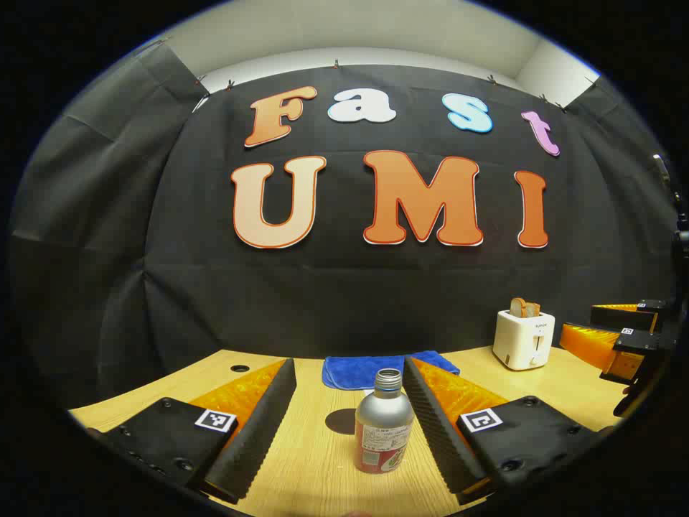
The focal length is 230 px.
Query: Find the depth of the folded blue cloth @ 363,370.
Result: About 50.9 centimetres
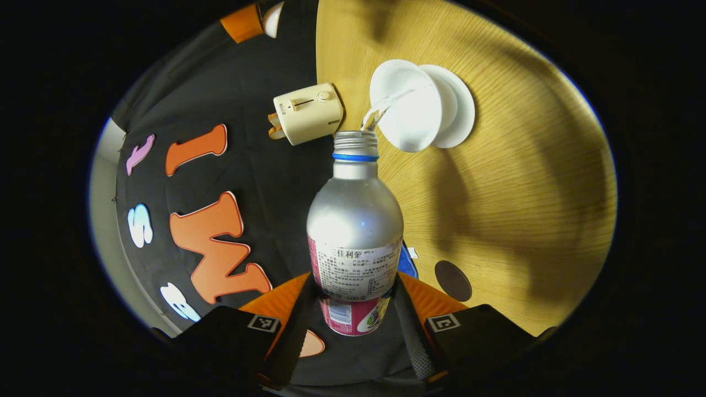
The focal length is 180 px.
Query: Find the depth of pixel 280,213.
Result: About 47.6 centimetres
